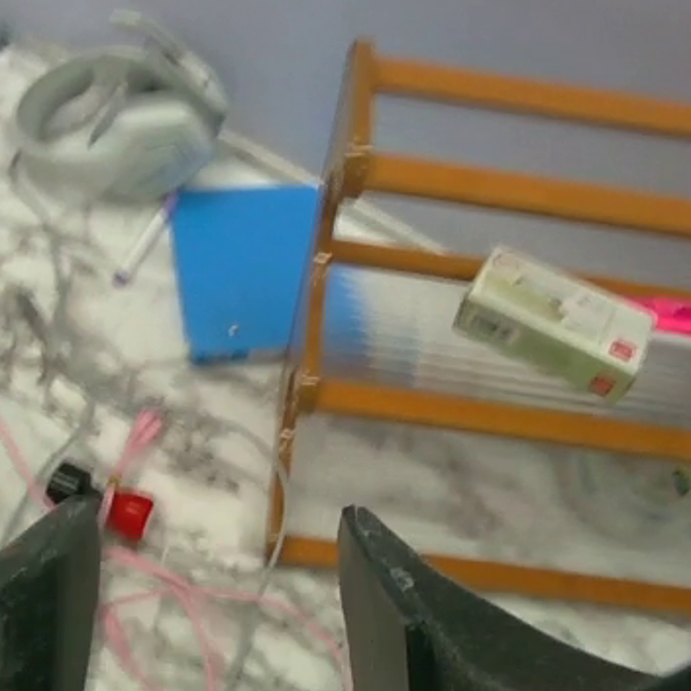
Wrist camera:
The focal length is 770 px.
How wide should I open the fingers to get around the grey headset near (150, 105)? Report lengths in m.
0.181 m
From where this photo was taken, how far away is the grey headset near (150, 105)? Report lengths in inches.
27.6 in
